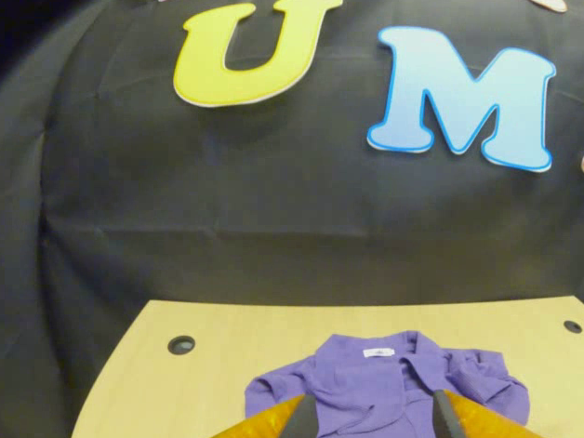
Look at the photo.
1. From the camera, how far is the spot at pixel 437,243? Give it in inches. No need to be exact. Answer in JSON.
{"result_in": 20}
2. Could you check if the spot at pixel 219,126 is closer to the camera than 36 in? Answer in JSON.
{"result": true}
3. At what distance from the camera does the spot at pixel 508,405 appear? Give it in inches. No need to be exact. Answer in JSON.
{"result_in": 9}
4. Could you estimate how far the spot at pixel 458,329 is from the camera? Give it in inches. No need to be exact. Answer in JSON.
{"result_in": 18}
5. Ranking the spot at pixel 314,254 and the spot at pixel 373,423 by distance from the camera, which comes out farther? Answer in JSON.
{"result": "spot at pixel 314,254"}
